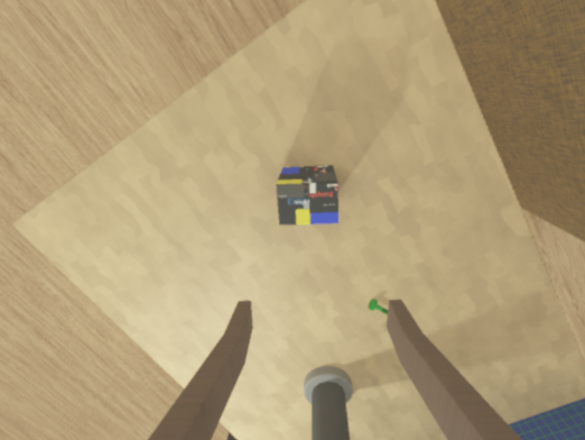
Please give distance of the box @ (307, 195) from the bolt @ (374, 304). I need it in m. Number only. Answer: 0.24
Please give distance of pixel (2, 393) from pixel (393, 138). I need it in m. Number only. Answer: 2.30
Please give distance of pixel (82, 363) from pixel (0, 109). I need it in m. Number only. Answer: 1.18
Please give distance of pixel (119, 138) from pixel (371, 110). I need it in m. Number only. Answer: 1.01
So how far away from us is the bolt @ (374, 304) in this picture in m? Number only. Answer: 0.47
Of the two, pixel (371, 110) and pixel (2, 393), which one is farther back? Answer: pixel (2, 393)
